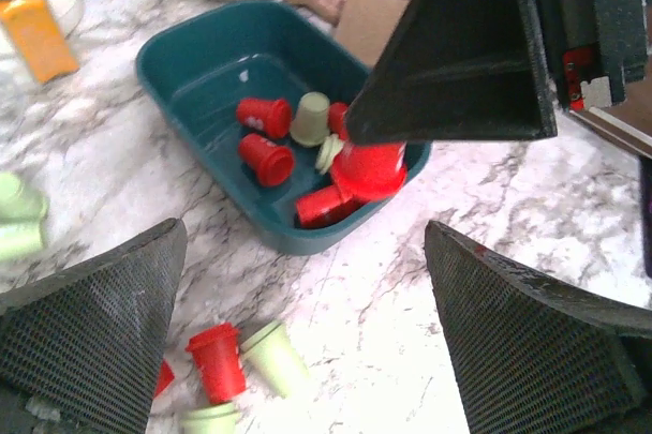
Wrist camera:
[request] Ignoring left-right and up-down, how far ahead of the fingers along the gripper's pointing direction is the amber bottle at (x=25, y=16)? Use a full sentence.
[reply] The along-axis distance from the fingertips to the amber bottle at (x=25, y=16) works out to 252 millimeters.
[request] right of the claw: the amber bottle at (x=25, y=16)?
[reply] no
